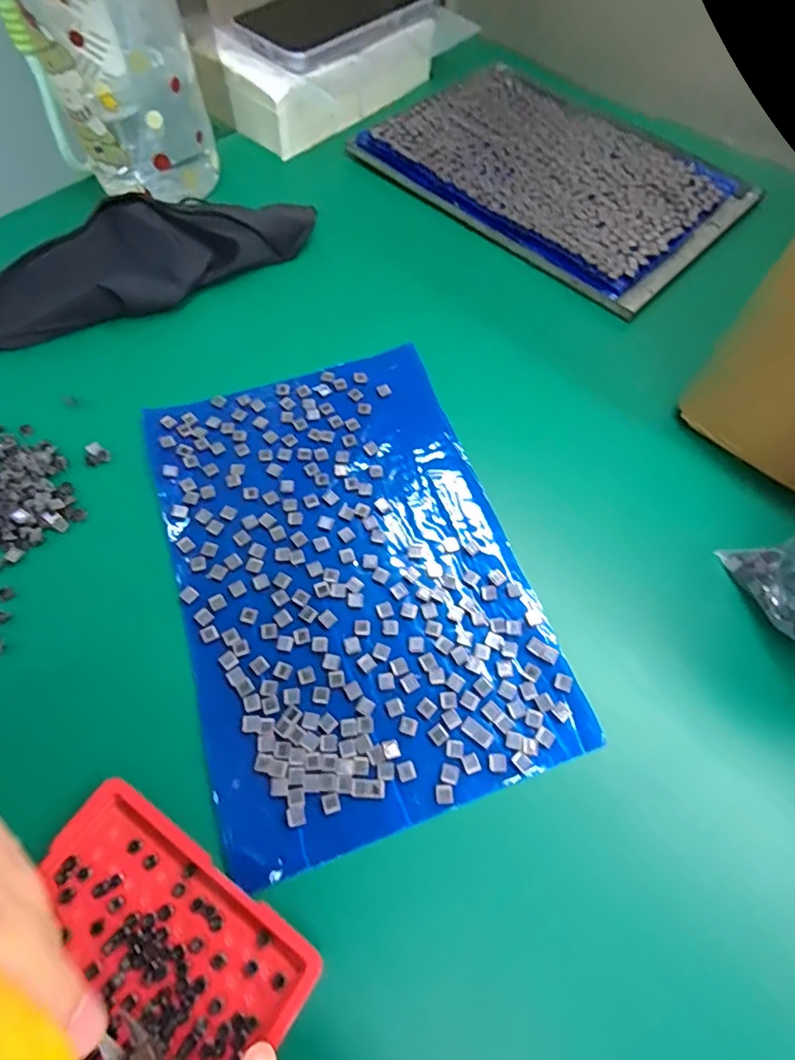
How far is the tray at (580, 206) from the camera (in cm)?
38.7
